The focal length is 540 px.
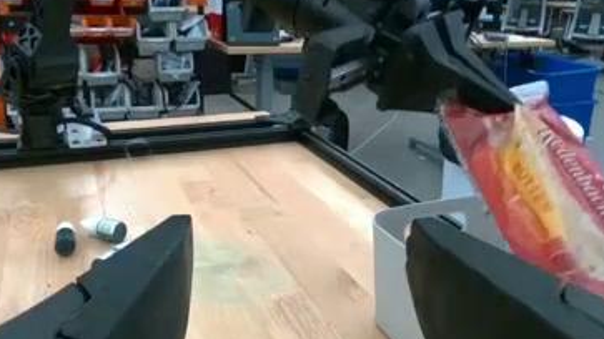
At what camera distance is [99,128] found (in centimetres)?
72.0

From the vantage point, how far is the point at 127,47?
2.18m

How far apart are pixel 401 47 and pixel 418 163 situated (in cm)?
268.9

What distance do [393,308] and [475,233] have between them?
0.328 ft

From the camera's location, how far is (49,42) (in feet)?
1.99

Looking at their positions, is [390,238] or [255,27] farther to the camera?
[255,27]

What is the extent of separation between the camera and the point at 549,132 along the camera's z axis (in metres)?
0.32

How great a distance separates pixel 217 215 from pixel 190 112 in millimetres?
1771

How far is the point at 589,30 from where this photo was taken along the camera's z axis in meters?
5.08

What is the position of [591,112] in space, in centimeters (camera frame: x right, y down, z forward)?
(148.7, -30.1, 295.2)

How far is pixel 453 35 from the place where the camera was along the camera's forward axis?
0.34 meters

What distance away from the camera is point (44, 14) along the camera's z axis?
0.58m

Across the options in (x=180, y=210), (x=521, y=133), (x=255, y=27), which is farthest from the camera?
(x=180, y=210)

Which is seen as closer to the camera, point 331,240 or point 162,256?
point 162,256

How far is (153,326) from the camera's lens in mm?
77

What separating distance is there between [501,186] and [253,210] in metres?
0.32

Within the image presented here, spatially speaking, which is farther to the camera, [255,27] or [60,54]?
[60,54]

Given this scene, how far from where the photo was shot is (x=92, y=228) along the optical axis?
50.2cm

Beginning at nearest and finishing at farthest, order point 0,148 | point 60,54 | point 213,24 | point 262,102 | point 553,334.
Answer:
point 553,334 → point 60,54 → point 0,148 → point 213,24 → point 262,102

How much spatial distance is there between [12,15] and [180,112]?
789 millimetres

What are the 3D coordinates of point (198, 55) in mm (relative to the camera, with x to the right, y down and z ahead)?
(-437, -480, 2236)

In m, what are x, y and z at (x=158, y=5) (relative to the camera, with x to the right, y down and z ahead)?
(-0.568, -0.649, 2.076)

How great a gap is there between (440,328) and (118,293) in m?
0.06
